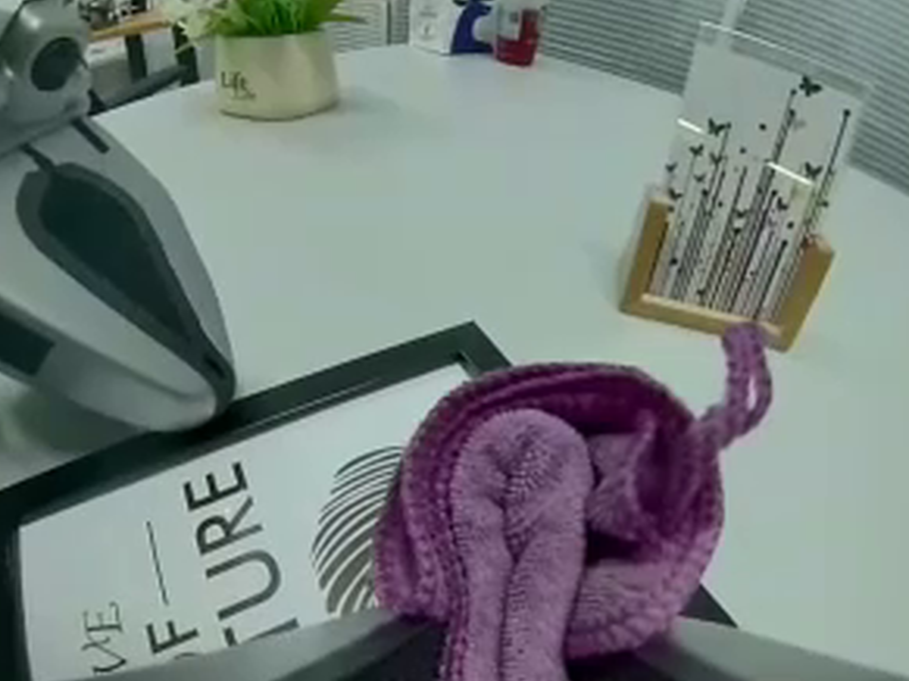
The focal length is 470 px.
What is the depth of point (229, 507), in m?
0.14
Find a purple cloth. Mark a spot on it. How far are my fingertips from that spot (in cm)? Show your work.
Where the fingertips would meet: at (477, 602), depth ≈ 10.7 cm
Purple cloth: at (551, 523), depth ≈ 9.1 cm
Ahead = object depth − fingertip depth = 9.1 − 10.7 = -1.6 cm
Right of the fingertips ≈ 1.6 cm
Down from the fingertips ≈ -2.5 cm
Distance = √(ahead² + right² + down²) = √((-1.6)² + 1.6² + (-2.5)²) = 3.4 cm
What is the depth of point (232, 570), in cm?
12.3
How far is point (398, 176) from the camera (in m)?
0.32
